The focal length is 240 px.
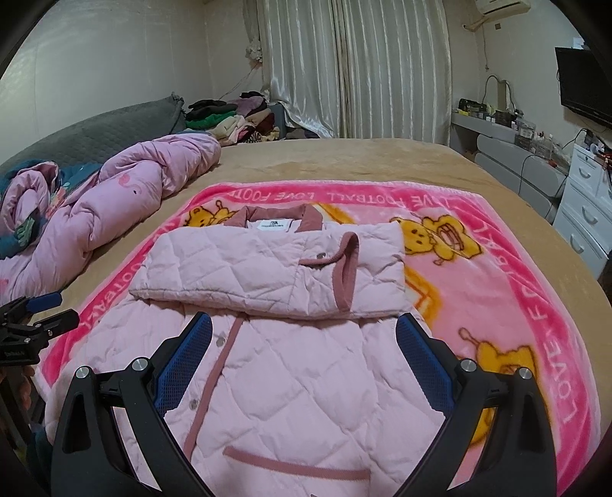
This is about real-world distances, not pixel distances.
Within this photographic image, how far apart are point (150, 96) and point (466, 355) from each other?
2556 mm

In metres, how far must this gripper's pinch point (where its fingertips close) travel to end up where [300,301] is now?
0.176

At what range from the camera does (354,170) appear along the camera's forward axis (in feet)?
2.926

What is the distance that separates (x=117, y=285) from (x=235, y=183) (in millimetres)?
569

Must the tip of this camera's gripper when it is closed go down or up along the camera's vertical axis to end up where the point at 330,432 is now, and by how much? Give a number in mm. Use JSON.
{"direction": "down", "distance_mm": 144}

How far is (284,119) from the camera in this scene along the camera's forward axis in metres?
2.380

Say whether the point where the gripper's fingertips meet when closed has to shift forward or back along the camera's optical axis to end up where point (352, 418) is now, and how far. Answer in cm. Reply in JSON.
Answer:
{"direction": "forward", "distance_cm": 6.2}

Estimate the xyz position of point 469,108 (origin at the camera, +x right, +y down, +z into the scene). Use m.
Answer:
(1.924, -1.655, 1.826)

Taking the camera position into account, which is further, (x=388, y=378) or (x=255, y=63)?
(x=255, y=63)

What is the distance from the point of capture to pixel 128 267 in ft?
1.679

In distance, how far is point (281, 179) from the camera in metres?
0.904

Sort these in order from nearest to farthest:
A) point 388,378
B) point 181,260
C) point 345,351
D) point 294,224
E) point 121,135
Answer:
point 388,378, point 345,351, point 181,260, point 294,224, point 121,135

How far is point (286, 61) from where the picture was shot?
2.002 meters

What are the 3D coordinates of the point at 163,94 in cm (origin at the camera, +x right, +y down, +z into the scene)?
(-136.8, -152.5, 159.1)

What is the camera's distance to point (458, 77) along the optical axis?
1.735 m

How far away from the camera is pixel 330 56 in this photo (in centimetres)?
187.6

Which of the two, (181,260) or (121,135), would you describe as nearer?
(181,260)

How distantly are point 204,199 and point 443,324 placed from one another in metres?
0.810

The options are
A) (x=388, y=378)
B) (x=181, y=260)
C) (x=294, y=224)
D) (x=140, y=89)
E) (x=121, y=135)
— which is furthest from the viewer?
(x=140, y=89)

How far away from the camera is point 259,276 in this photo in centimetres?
32.7

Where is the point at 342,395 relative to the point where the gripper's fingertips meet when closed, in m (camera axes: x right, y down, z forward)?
(0.039, 0.115, 0.082)

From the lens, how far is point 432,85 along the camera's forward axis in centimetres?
188.0

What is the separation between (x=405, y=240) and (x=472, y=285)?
0.607 feet

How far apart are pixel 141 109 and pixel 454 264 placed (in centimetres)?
215.7

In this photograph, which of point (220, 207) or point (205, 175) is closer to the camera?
point (220, 207)

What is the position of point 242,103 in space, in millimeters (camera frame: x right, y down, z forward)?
(-629, -1516, 2010)

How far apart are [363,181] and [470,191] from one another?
0.404m
